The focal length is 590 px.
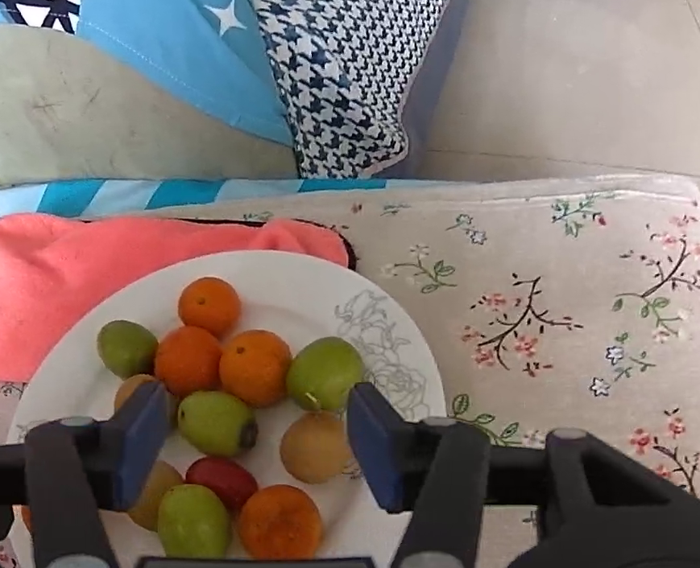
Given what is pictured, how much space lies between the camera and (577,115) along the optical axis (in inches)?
35.16

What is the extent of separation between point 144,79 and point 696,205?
1.146 feet

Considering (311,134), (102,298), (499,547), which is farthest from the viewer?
(311,134)

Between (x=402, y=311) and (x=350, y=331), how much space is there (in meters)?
0.026

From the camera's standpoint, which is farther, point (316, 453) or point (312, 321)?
point (312, 321)

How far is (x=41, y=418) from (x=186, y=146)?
0.214 meters

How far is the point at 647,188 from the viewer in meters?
0.314

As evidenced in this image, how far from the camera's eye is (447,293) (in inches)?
11.74

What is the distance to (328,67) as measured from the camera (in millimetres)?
439

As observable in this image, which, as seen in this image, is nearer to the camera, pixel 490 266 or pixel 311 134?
pixel 490 266

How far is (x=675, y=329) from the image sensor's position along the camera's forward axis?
0.254 meters

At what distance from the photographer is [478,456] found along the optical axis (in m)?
0.085

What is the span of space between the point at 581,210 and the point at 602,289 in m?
0.055

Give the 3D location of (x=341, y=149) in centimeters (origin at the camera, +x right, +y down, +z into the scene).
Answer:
(-0.6, -11.7, 51.6)

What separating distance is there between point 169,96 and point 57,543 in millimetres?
350

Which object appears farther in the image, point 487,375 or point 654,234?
point 654,234

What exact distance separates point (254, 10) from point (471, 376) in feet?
0.856

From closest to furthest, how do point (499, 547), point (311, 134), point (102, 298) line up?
point (499, 547)
point (102, 298)
point (311, 134)

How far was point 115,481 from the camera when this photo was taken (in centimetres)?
8.0

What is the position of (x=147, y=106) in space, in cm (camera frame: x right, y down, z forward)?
(-13.4, -12.0, 37.4)

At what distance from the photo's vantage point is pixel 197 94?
354 millimetres

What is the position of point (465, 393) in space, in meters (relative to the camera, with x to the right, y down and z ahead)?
(0.052, 0.048, 0.259)

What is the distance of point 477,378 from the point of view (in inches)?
10.35
